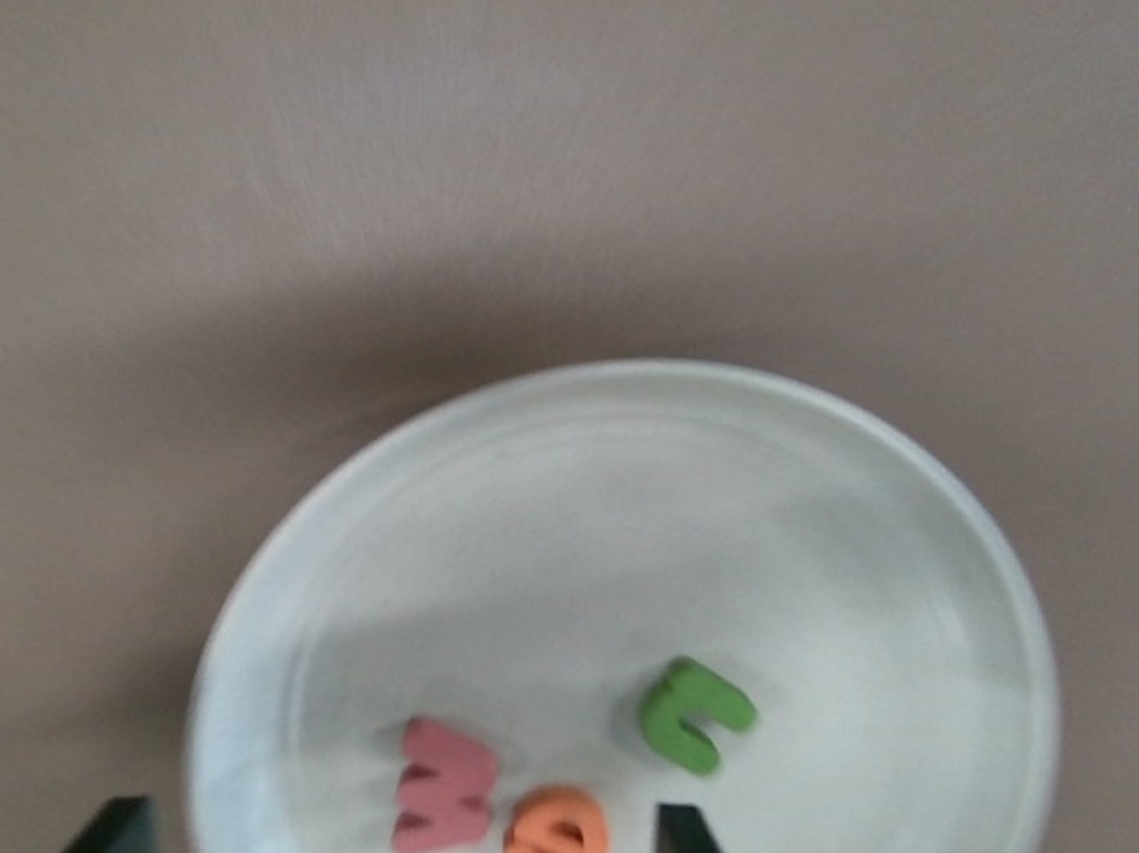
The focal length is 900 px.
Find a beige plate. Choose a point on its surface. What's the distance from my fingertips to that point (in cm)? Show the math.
Where the fingertips would meet: pixel (412, 826), depth ~ 16.4 cm
Beige plate: pixel (651, 478), depth ~ 21.0 cm
Forward = object depth - fingertip depth = 21.0 - 16.4 = 4.6 cm
Right of the fingertips ~ 5.3 cm
Down from the fingertips ~ -6.5 cm
Total distance = sqrt(forward**2 + right**2 + down**2) = sqrt(4.6**2 + 5.3**2 + (-6.5)**2) = 9.6 cm
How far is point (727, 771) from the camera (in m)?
0.232
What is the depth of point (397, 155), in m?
0.194
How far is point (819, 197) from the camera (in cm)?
19.8
